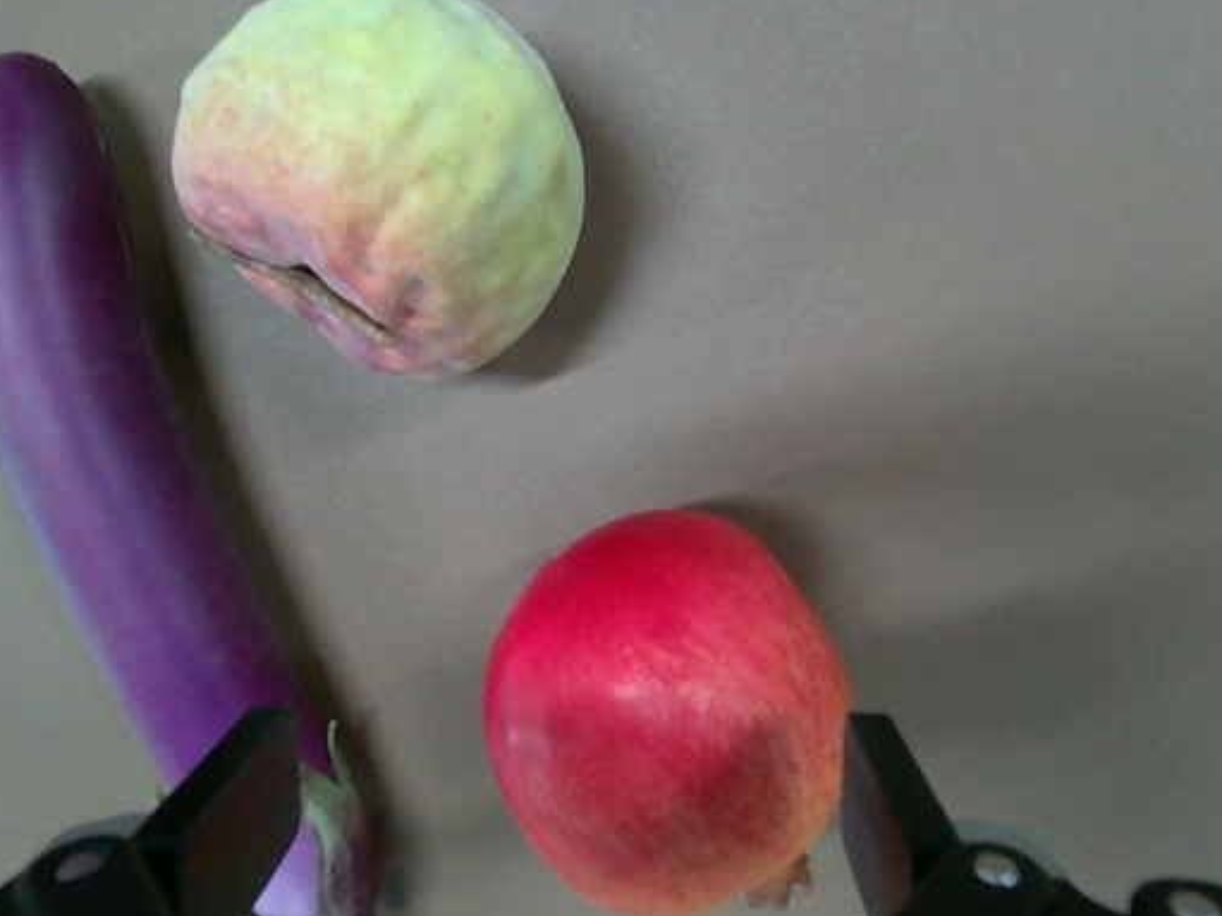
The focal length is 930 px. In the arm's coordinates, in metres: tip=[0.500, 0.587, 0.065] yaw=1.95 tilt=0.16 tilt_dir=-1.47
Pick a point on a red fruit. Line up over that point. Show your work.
Red fruit: at (668, 699)
Where the gripper would land: (578, 735)
Error right in the picture ≈ 0.016 m
Error up in the picture ≈ 0.009 m
Picture right, in the arm's axes = (cos(yaw), sin(yaw)) = (cos(1.95), sin(1.95)) = (-0.370, 0.929)
Picture up, in the arm's axes = (-sin(yaw), cos(yaw)) = (-0.929, -0.370)
Move = error right × picture right + error up × picture up = 0.016 × (-0.370, 0.929) + 0.009 × (-0.929, -0.370) = (-0.014, 0.012) m
Goal = tip + move = (0.500, 0.587) + (-0.014, 0.012) = (0.486, 0.599) m
Length of the move = √((-0.014)² + 0.012²) = 0.018 m
Lined up before the move (within 0.02 m)? 0.018 < 0.02, so yes
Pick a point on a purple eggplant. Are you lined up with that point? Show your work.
Purple eggplant: at (41, 288)
Where the gripper would land: (578, 735)
Error right in the picture ≈ -0.127 m
Error up in the picture ≈ 0.083 m
Picture right, in the arm's axes = (cos(yaw), sin(yaw)) = (cos(1.95), sin(1.95)) = (-0.370, 0.929)
Picture up, in the arm's axes = (-sin(yaw), cos(yaw)) = (-0.929, -0.370)
Move = error right × picture right + error up × picture up = -0.127 × (-0.370, 0.929) + 0.083 × (-0.929, -0.370) = (-0.030, -0.149) m
Goal = tip + move = (0.500, 0.587) + (-0.030, -0.149) = (0.470, 0.438) m
Length of the move = √((-0.030)² + (-0.149)²) = 0.152 m
Lined up (within 0.02 m)? 0.152 ≥ 0.02, so no
